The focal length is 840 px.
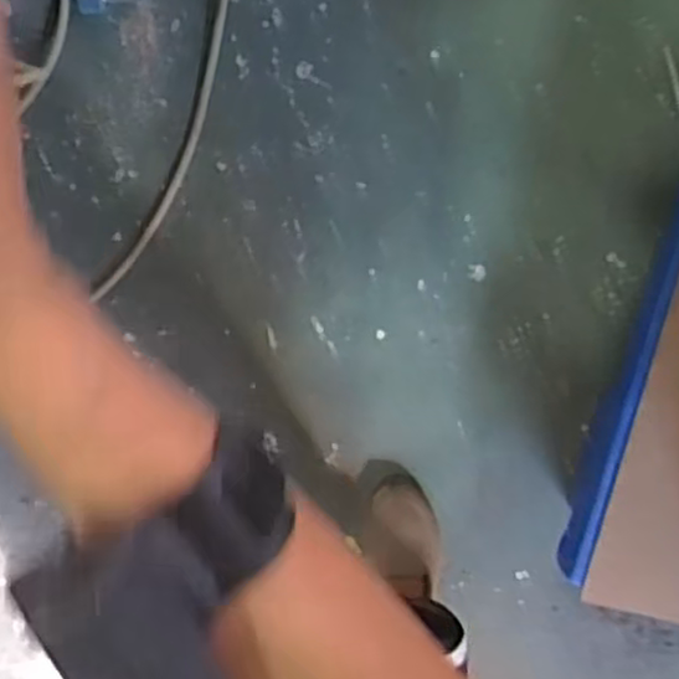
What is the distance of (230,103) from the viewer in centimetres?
91.9

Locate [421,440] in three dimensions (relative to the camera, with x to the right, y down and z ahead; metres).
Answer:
(0.097, 0.120, 1.008)

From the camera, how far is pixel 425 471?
102.3cm

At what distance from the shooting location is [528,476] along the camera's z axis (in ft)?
3.359

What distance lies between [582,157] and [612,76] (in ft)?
0.322

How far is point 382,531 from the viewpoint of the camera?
987 mm

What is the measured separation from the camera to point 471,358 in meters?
0.979

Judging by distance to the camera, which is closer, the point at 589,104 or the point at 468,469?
the point at 589,104

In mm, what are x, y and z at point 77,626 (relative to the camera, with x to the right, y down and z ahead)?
(-57, 62, 181)

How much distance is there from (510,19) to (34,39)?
51.9 cm

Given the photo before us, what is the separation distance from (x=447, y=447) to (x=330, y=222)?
30.5cm

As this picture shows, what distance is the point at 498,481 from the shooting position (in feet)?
3.384

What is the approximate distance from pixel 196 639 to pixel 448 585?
2.930ft

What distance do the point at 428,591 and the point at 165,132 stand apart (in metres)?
0.612

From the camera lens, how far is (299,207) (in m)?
0.935

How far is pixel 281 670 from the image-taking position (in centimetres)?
24.0

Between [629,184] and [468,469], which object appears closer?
[629,184]

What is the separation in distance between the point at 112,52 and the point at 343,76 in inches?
10.15

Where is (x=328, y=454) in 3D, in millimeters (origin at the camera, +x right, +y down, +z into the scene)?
(-14, 138, 1005)

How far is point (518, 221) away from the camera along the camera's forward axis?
3.061 feet
